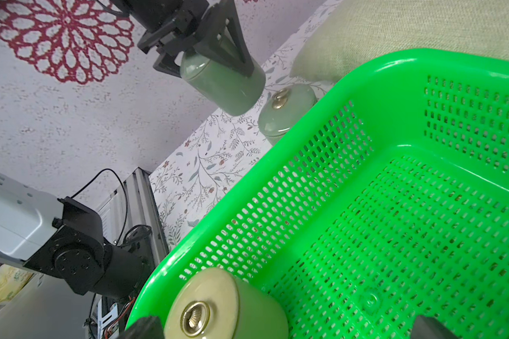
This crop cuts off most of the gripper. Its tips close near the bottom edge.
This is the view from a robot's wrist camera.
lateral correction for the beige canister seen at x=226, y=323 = left
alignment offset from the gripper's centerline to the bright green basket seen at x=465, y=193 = right by 17 cm and down by 4 cm
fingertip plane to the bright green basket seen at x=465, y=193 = 17 cm
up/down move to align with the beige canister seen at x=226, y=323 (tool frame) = down by 9 cm
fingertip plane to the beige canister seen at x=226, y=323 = 7 cm
